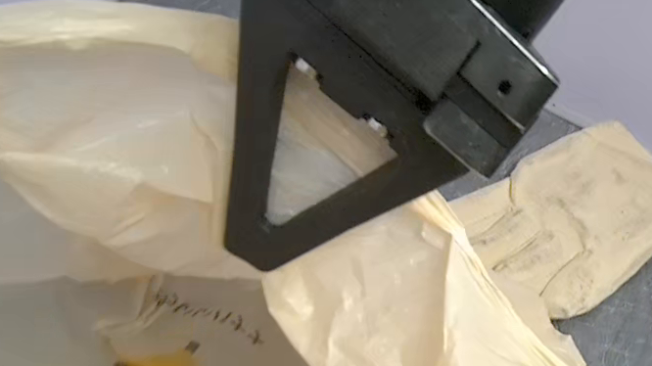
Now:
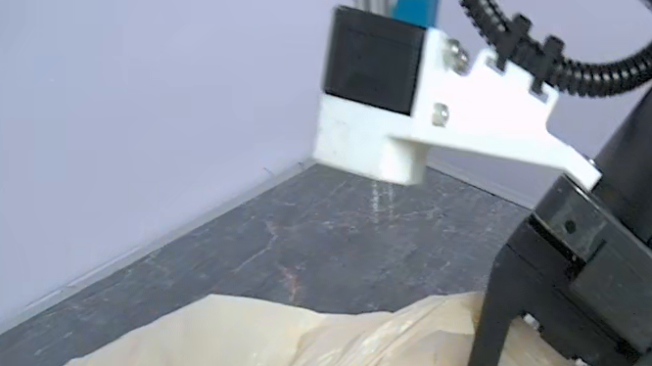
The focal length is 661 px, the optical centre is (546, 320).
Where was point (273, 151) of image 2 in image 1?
out of view
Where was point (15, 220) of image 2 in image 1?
out of view
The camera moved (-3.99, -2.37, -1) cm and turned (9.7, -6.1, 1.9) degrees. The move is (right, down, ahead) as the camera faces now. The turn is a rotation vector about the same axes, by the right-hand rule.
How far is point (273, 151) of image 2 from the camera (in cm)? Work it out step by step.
In image 1: out of view, so can't triangulate
Estimated depth ≈ 69.2 cm
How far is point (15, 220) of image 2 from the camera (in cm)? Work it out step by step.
In image 1: out of view, so can't triangulate
Estimated depth ≈ 49.1 cm
